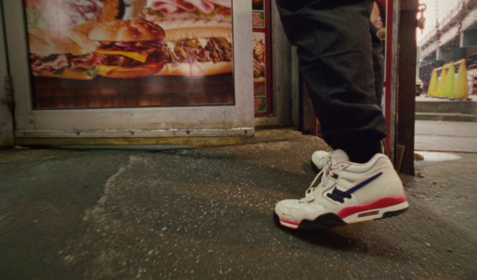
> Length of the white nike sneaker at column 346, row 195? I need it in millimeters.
Roughly 303 mm at its longest.
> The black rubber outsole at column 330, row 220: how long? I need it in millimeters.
Roughly 305 mm at its longest.
